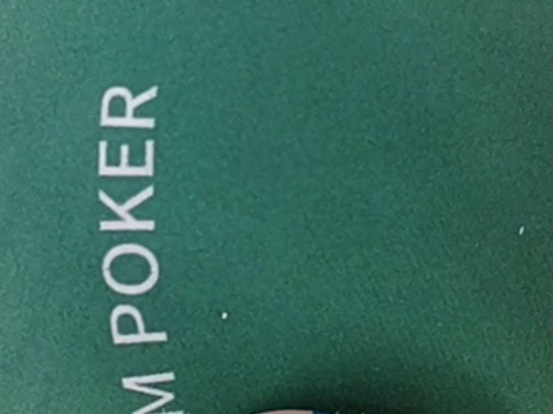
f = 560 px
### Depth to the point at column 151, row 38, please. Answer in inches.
3.8

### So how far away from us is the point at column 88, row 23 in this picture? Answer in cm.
9.7

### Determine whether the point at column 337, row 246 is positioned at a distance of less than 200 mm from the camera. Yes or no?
Yes

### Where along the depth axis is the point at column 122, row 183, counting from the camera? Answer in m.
0.097

